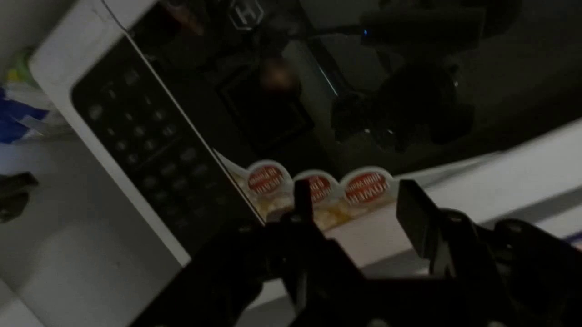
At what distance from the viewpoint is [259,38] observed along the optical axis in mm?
221

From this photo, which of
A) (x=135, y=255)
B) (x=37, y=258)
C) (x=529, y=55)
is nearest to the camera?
(x=529, y=55)

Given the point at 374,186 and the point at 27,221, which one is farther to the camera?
the point at 27,221

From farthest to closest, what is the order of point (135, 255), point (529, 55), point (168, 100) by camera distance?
point (135, 255) > point (168, 100) > point (529, 55)

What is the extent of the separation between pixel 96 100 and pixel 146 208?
9.4cm

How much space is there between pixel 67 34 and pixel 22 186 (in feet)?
0.528

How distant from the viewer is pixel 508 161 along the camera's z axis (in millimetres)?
224

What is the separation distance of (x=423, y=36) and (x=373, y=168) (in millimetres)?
92

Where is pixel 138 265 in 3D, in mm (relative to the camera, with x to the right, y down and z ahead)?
(-178, 117, 383)

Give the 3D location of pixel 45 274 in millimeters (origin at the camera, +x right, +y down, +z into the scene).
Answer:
(-224, 100, 302)

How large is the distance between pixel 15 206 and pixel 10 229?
0.022m

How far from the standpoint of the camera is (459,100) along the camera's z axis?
216mm

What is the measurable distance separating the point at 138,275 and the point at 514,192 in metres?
0.374

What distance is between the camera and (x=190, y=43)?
0.749 ft

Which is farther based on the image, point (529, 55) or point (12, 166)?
point (12, 166)

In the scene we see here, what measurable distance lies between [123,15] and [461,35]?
0.724ft

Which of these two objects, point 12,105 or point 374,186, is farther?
point 12,105

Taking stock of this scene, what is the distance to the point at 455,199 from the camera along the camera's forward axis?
0.237 m

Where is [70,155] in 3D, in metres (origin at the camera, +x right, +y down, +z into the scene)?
(-0.254, -0.011, 0.380)

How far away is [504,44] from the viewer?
0.665 feet

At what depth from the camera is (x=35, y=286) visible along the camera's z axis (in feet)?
0.954

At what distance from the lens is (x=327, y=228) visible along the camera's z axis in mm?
256

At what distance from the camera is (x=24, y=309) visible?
0.276 metres
